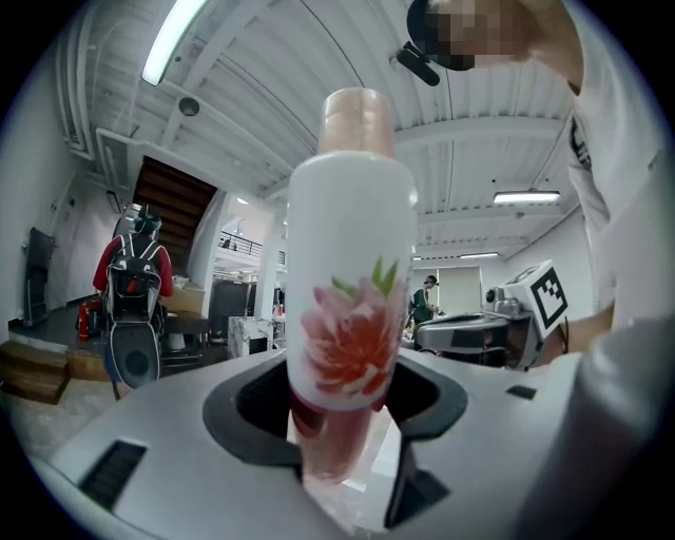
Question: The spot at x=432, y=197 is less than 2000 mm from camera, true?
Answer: no

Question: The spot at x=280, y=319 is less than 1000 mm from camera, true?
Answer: no

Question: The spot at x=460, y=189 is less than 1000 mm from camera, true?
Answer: no

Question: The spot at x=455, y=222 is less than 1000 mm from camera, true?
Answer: no

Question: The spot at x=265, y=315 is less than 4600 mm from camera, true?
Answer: yes

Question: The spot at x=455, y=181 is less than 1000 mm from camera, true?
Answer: no

